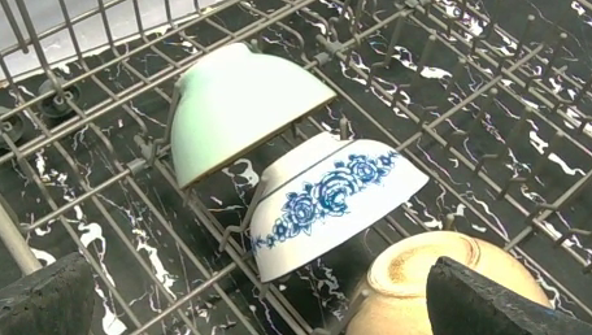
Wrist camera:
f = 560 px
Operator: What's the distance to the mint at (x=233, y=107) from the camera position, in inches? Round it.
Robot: 13 in.
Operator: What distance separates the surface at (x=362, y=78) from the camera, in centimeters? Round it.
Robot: 53 cm.
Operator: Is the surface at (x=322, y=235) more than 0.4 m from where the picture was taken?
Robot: No.
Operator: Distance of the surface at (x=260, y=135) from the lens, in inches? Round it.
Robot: 12 in.
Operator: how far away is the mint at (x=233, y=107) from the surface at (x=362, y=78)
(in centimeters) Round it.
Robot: 23 cm.
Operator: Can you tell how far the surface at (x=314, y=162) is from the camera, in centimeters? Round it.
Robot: 31 cm.
